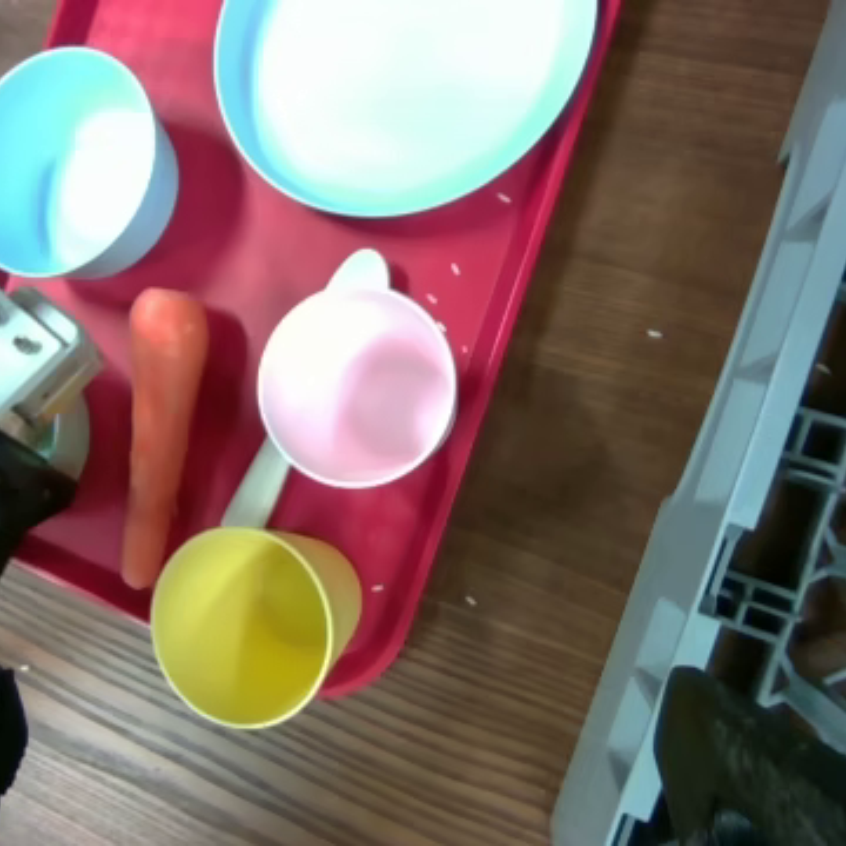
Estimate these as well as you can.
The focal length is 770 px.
finger-to-yellow cup gap - 26.3 cm
